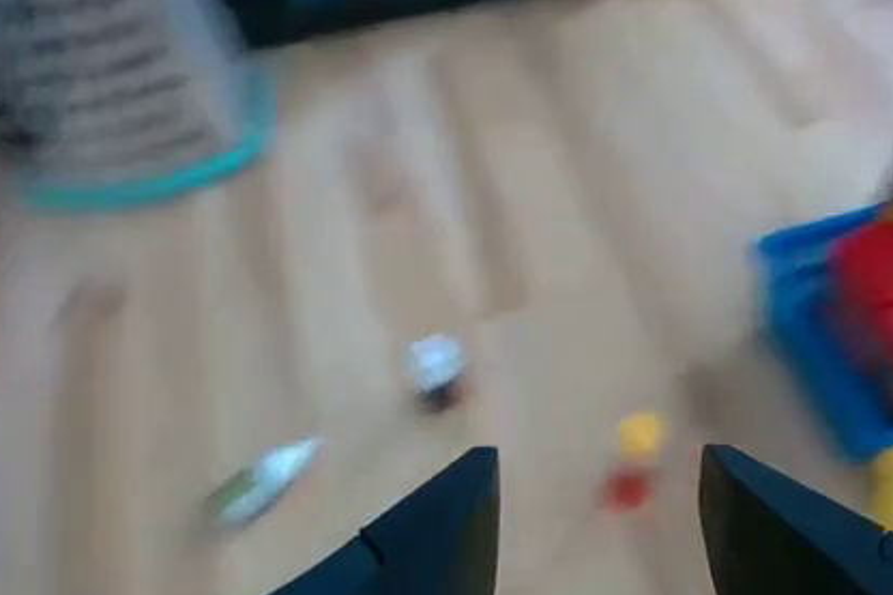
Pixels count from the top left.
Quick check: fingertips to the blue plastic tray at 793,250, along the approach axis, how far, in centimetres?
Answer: about 23.1 cm
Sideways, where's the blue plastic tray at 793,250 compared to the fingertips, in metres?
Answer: right: 0.104 m
